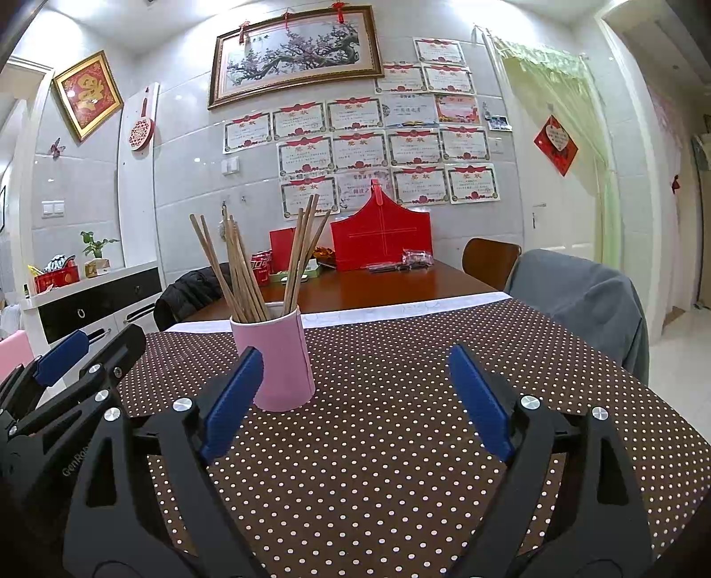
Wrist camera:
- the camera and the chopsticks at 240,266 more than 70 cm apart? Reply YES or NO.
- NO.
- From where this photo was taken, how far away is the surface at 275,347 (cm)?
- 23.2 cm.
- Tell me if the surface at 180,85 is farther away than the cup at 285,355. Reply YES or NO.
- YES.
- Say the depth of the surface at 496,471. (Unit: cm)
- 13.8 cm.
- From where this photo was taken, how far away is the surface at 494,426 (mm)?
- 68 mm.
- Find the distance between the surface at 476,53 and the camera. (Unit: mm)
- 1042 mm.
